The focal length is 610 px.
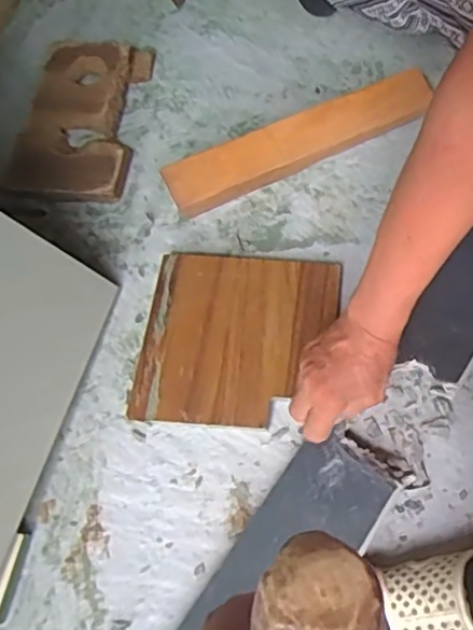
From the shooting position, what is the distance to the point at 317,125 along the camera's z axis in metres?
0.659

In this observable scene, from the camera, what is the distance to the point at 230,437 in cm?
60.2

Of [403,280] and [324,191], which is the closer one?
[403,280]

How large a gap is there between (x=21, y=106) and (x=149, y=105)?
0.169 m

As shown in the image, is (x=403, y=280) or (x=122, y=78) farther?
(x=122, y=78)

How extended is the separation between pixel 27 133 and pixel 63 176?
0.071m

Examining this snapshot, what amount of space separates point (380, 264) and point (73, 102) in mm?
490

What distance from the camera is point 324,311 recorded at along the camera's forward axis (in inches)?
24.00

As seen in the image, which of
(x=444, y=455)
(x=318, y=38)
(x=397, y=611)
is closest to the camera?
(x=397, y=611)

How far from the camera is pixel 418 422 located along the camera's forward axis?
570 mm

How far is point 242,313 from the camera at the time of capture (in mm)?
621

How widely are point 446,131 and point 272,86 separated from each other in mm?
448

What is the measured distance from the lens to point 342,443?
0.557m

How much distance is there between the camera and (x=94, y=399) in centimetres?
64.0

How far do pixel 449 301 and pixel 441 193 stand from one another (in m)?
0.217

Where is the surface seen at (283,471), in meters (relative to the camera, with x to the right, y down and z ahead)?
(0.049, 0.138, 0.576)

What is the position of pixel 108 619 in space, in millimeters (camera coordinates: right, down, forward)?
(-95, 246, 574)

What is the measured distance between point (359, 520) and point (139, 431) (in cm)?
22.6

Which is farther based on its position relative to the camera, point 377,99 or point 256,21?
point 256,21

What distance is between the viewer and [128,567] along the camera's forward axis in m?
0.586

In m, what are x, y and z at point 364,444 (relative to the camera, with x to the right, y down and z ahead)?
(0.123, 0.117, 0.572)

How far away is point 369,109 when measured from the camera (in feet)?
2.131

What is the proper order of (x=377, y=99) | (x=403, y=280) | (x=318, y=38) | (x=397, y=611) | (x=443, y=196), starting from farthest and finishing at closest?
(x=318, y=38)
(x=377, y=99)
(x=397, y=611)
(x=403, y=280)
(x=443, y=196)
